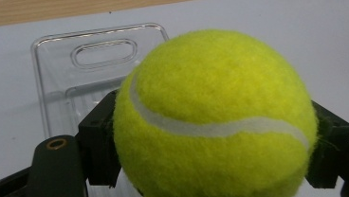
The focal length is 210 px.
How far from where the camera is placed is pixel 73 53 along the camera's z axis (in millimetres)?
228

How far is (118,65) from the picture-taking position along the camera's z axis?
0.804 ft

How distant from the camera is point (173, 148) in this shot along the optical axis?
5.2 centimetres

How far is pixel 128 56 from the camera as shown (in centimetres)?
25.3

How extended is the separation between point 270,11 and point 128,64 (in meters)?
0.261

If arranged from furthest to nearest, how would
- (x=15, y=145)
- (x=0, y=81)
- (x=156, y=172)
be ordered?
(x=0, y=81) → (x=15, y=145) → (x=156, y=172)

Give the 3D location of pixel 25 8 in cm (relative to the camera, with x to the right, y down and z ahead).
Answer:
(-19.2, -11.5, 26.9)

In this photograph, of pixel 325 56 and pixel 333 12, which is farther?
pixel 333 12

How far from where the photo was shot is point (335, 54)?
0.325 metres

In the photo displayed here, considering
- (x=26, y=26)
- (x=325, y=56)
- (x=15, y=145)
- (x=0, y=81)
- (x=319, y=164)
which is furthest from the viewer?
(x=325, y=56)

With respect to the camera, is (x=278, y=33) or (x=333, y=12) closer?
(x=278, y=33)

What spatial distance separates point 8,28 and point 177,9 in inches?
8.29

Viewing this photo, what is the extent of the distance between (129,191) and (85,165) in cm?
13.2

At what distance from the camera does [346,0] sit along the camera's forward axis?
40.0 centimetres

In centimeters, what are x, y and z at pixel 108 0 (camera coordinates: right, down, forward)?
(-9.6, -14.4, 30.4)

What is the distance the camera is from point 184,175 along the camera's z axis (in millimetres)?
51

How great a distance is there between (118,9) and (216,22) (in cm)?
14.6

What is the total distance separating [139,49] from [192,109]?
0.223 meters

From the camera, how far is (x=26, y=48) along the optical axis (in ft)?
0.769

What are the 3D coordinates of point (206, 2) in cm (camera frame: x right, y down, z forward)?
(5.0, -15.0, 31.9)

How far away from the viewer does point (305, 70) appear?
0.297 m

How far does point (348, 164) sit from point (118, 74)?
218 millimetres

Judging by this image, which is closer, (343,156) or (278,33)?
(343,156)
